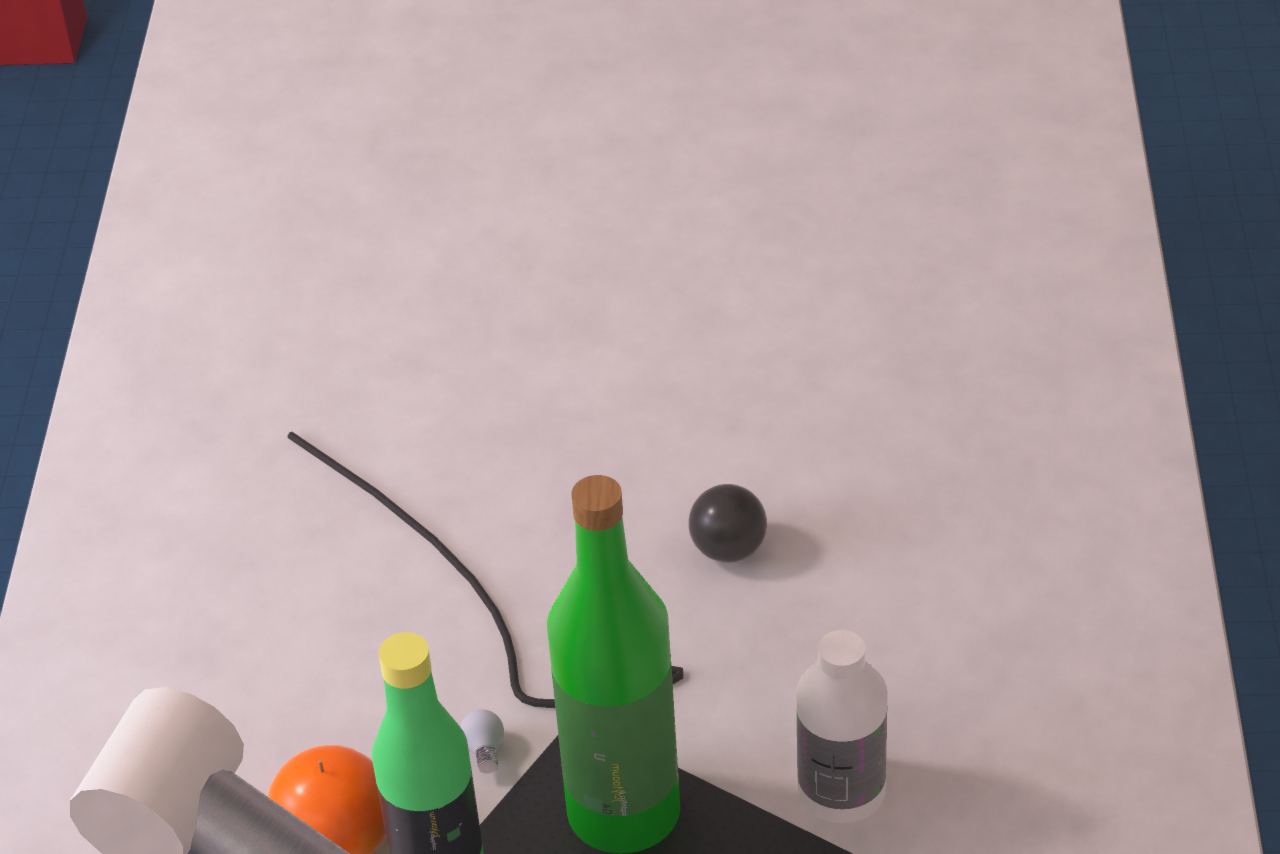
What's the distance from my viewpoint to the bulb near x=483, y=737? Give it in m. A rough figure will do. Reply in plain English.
About 1.9m.
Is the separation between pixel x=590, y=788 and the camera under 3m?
Yep.
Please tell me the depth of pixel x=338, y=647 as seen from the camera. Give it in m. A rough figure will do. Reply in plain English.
Around 2.0m.
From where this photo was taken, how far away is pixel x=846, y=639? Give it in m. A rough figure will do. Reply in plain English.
About 1.8m from the camera.
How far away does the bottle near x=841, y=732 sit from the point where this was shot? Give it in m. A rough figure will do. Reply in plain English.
Somewhere near 1.8m.
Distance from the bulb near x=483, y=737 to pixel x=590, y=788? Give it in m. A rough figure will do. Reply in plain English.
Best guess: 0.1m.
